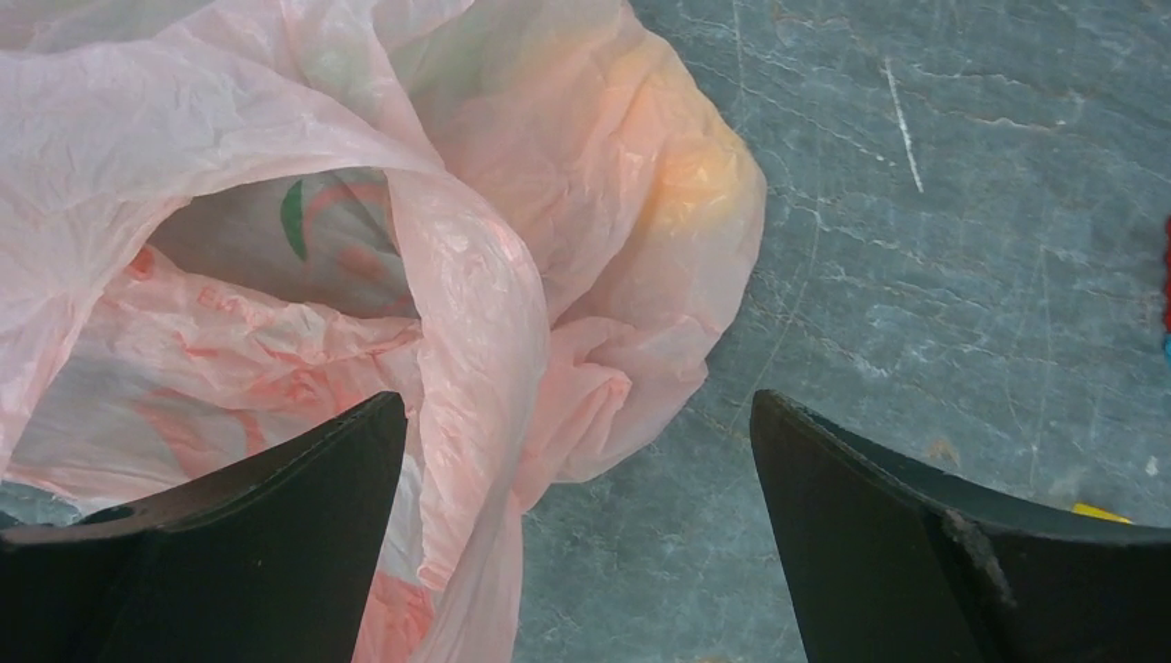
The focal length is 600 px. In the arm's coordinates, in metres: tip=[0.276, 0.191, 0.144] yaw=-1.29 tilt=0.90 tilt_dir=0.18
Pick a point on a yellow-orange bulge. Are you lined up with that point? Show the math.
Yellow-orange bulge: at (691, 194)
Spot straight below the gripper: (553, 379)
Gap right in the image ≈ 0.058 m
Gap up in the image ≈ 0.075 m
Image right, in the arm's axes = (cos(yaw), sin(yaw)) = (cos(-1.29), sin(-1.29)) = (0.277, -0.961)
Image up, in the arm's axes = (-sin(yaw), cos(yaw)) = (0.961, 0.277)
Move = gap right · image right + gap up · image up = 0.058 · (0.277, -0.961) + 0.075 · (0.961, 0.277) = (0.088, -0.035) m
New position = tip + move = (0.276, 0.191) + (0.088, -0.035) = (0.364, 0.156) m
Distance to move = √(0.088² + (-0.035)²) = 0.095 m
Lined up (within 0.02 m)? 0.095 ≥ 0.02, so no
